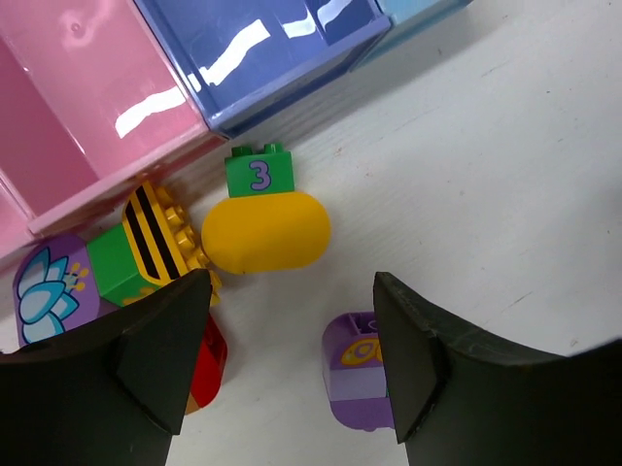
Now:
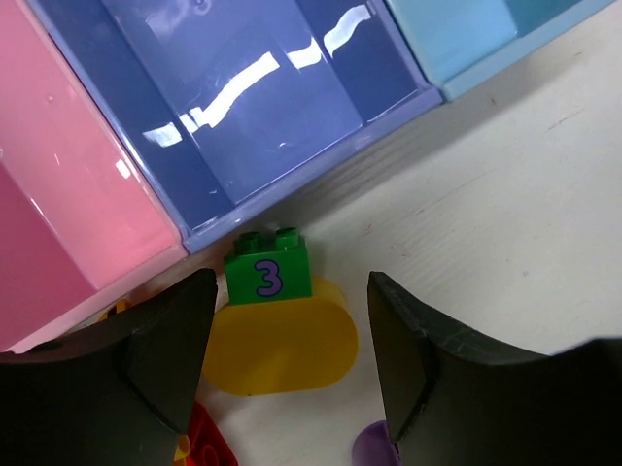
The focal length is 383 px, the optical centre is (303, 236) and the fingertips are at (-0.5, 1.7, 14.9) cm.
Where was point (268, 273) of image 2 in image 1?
[260, 171]
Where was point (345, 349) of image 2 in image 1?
[320, 235]
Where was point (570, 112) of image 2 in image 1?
[498, 62]
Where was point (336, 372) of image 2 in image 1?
[312, 254]
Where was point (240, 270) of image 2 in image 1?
[237, 168]
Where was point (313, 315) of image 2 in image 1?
[295, 206]
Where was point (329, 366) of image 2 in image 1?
[307, 249]
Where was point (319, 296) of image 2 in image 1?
[300, 191]
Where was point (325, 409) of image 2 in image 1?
[301, 288]
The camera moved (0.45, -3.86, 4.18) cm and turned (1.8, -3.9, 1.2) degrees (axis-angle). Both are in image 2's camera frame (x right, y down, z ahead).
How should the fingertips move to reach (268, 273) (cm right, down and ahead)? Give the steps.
In image 1: (260, 171)
Lens distortion: small
Corrected for the turn = (260, 171) rotated by (-1.8, 3.9, -1.2) degrees = (285, 184)
Shift in y = 184 − 273 = -89 px
Pixels from centre = 184 − 236 = -52 px
Depth = (focal length × move down − pixels from centre × move ahead) / shift = (383 × (-3.86) − (-52) × 4.18) / (-89) = (-1478.38 − (-217.36)) / (-89) = -1261.02 / (-89) = 14.2 cm
Right of the camera = (x − centre x) × depth / focal length = (268 − 303) × 14.2 / 383 = -1.3 cm
Down from the camera = (y − centre y) × depth / focal length = (273 − 236) × 14.2 / 383 = 1.4 cm
From the fingertips = (right, down, depth) − fingertips = (-1.3, 1.4, 14.2) − (-0.5, 1.7, 14.9) = (-0.8, -0.3, -0.7) cm
Between the fingers? yes
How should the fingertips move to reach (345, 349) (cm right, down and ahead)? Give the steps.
In image 1: (320, 235)
Lens distortion: small
Corrected for the turn = (320, 235) rotated by (-1.8, 3.9, -1.2) degrees = (346, 246)
Shift in y = 246 − 349 = -103 px
Pixels from centre = 246 − 236 = 10 px
Depth = (focal length × move down − pixels from centre × move ahead) / shift = (383 × (-3.86) − 10 × 4.18) / (-103) = (-1478.38 − 41.8) / (-103) = -1520.18 / (-103) = 14.8 cm
Right of the camera = (x − centre x) × depth / focal length = (345 − 303) × 14.8 / 383 = 1.6 cm
Down from the camera = (y − centre y) × depth / focal length = (349 − 236) × 14.8 / 383 = 4.4 cm
From the fingertips = (right, down, depth) − fingertips = (1.6, 4.4, 14.8) − (-0.5, 1.7, 14.9) = (2.1, 2.7, -0.1) cm
Between the fingers? maybe
